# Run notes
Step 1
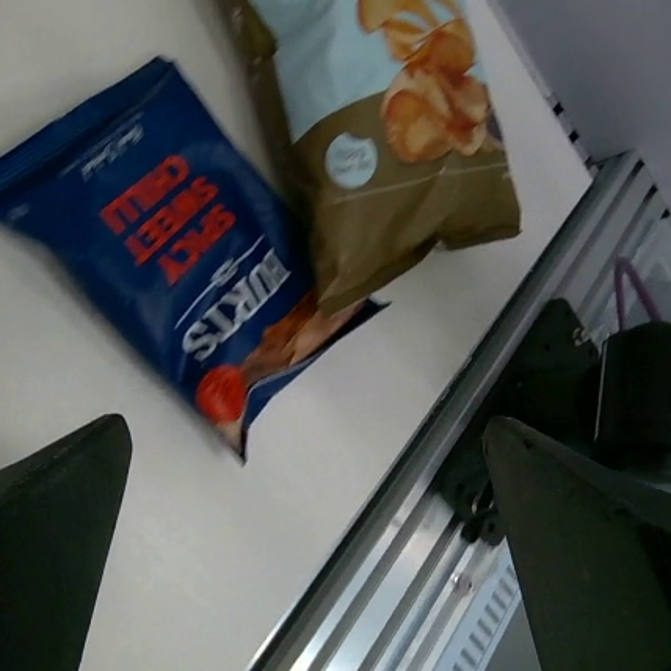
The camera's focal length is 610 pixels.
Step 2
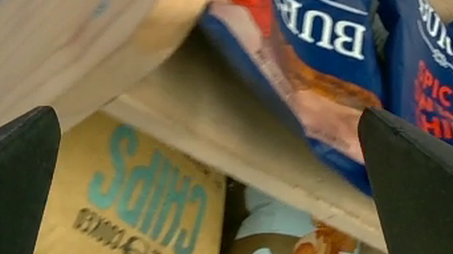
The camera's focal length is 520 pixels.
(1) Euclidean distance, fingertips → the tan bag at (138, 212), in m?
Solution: 0.207
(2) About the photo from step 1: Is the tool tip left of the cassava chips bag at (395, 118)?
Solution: Yes
